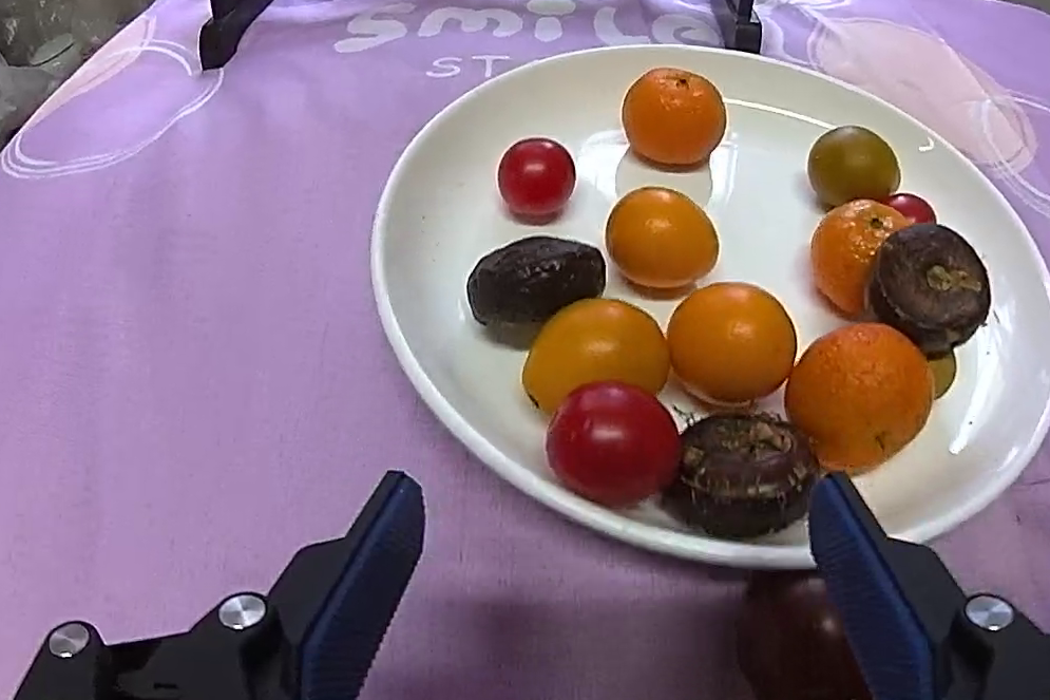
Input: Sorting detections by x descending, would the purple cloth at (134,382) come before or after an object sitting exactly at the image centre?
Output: After
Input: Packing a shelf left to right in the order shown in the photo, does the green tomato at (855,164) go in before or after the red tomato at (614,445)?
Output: After
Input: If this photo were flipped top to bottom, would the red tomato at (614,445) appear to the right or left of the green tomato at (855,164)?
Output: Left
